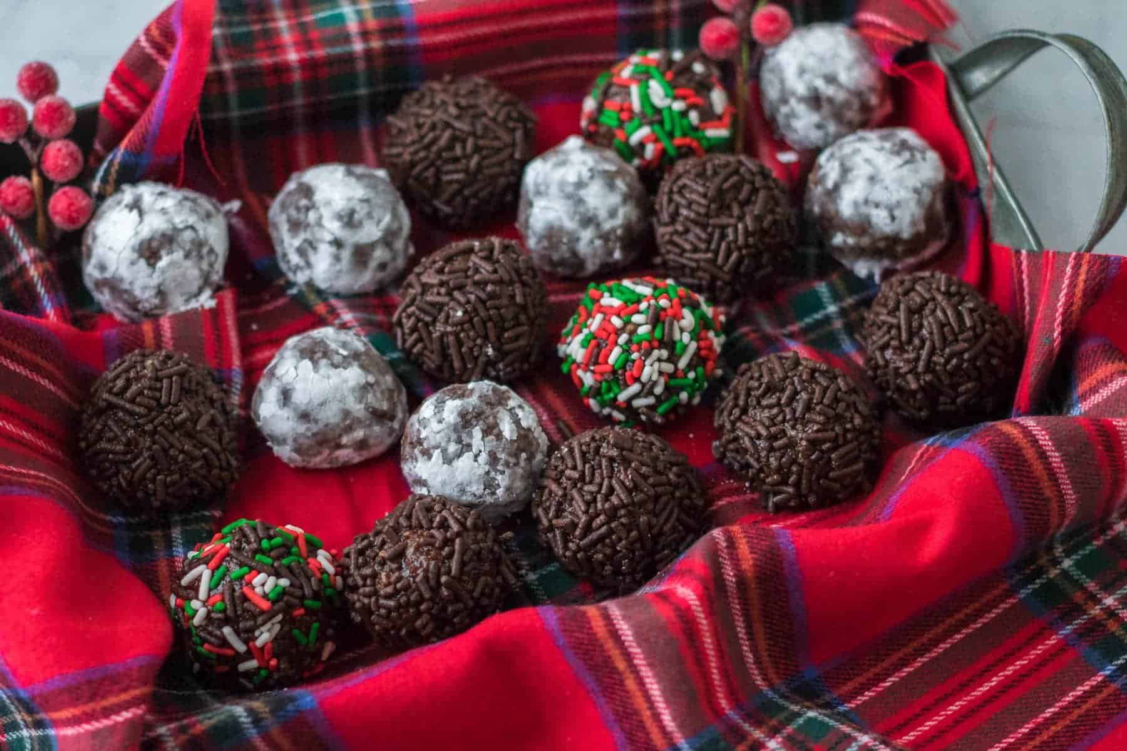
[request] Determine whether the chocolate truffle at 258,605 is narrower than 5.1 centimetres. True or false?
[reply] true
